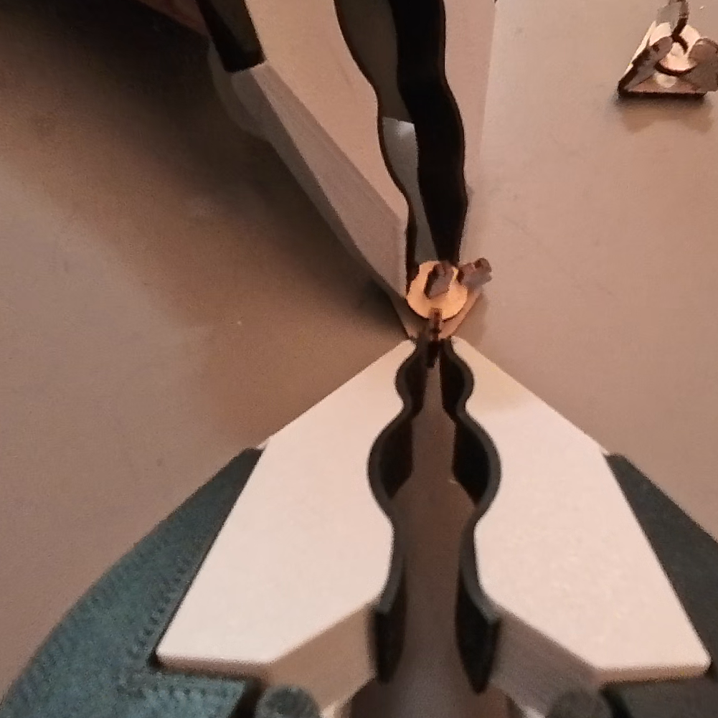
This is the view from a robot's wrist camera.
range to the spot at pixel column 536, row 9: 19 cm
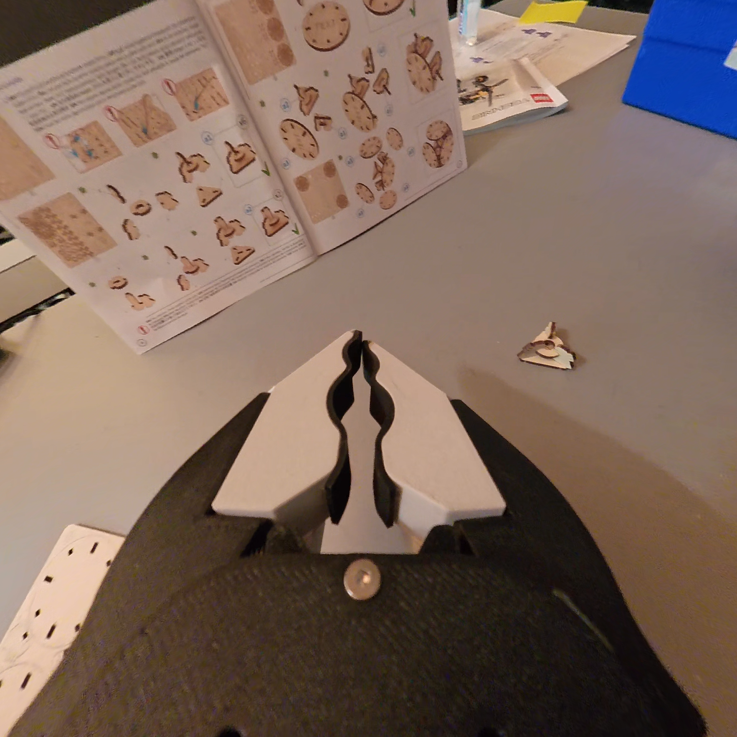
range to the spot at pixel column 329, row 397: 9 cm
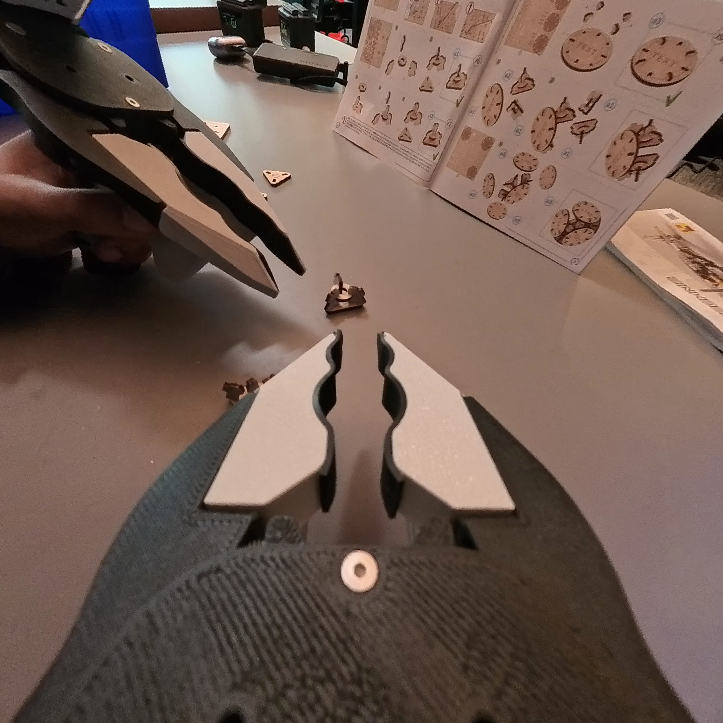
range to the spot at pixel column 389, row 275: 26 cm
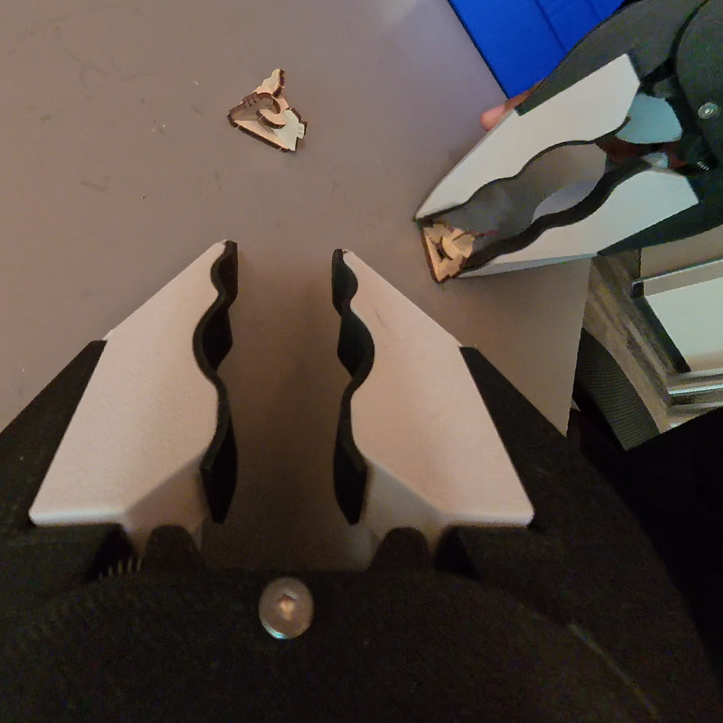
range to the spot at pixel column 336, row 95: 22 cm
